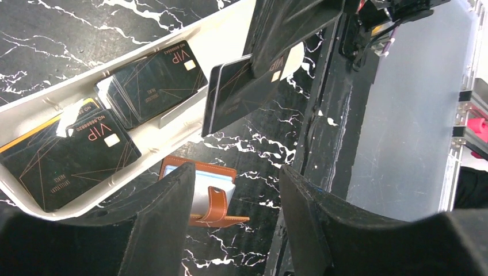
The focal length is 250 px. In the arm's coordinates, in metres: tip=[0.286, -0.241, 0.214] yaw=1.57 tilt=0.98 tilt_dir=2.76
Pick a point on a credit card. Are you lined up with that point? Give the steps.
Credit card: at (61, 167)
Where the gripper would land if lowered straight down: (163, 154)
Error right in the image ≈ -0.100 m
Error up in the image ≈ -0.005 m
Image right, in the arm's axes = (cos(yaw), sin(yaw)) = (cos(1.57), sin(1.57)) = (0.001, 1.000)
Image up, in the arm's axes = (-sin(yaw), cos(yaw)) = (-1.000, 0.001)
Move = error right × image right + error up × image up = -0.100 × (0.001, 1.000) + (-0.005) × (-1.000, 0.001) = (0.005, -0.100) m
New position = tip + move = (0.286, -0.241) + (0.005, -0.100) = (0.291, -0.341) m
Distance to move = √(0.005² + (-0.100)²) = 0.100 m
Lined up (within 0.02 m)? 0.100 ≥ 0.02, so no
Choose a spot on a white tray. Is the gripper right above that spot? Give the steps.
White tray: at (216, 35)
Where the gripper would land if lowered straight down: (163, 154)
Error right in the image ≈ 0.070 m
Error up in the image ≈ 0.164 m
Image right, in the arm's axes = (cos(yaw), sin(yaw)) = (cos(1.57), sin(1.57)) = (0.001, 1.000)
Image up, in the arm's axes = (-sin(yaw), cos(yaw)) = (-1.000, 0.001)
Move = error right × image right + error up × image up = 0.070 × (0.001, 1.000) + 0.164 × (-1.000, 0.001) = (-0.164, 0.070) m
New position = tip + move = (0.286, -0.241) + (-0.164, 0.070) = (0.122, -0.171) m
Distance to move = √((-0.164)² + 0.070²) = 0.178 m
Lined up (within 0.02 m)? 0.178 ≥ 0.02, so no
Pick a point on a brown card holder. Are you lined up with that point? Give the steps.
Brown card holder: at (216, 218)
Where the gripper would land if lowered straight down: (163, 154)
Error right in the image ≈ 0.039 m
Error up in the image ≈ -0.067 m
Image right, in the arm's axes = (cos(yaw), sin(yaw)) = (cos(1.57), sin(1.57)) = (0.001, 1.000)
Image up, in the arm's axes = (-sin(yaw), cos(yaw)) = (-1.000, 0.001)
Move = error right × image right + error up × image up = 0.039 × (0.001, 1.000) + (-0.067) × (-1.000, 0.001) = (0.067, 0.039) m
New position = tip + move = (0.286, -0.241) + (0.067, 0.039) = (0.353, -0.202) m
Distance to move = √(0.067² + 0.039²) = 0.078 m
Lined up (within 0.02 m)? 0.078 ≥ 0.02, so no
